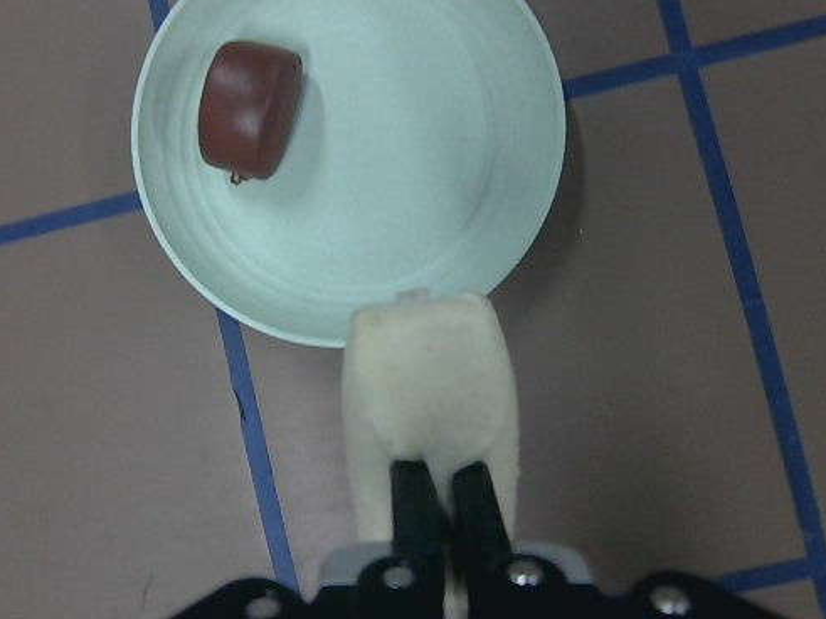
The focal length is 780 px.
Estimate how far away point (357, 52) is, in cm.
37.6
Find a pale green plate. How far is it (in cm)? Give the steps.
Pixel: (416, 177)
Edge pixels: (141, 199), (548, 49)
Span in pixels = √((548 - 141)² + (199 - 49)²) = 434 px
Real span ≈ 19.8 cm
Distance = focal length · real span / span in pixels = 780 · 19.8 / 434 = 35.6 cm
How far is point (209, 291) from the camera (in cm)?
35.4
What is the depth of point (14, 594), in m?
0.385
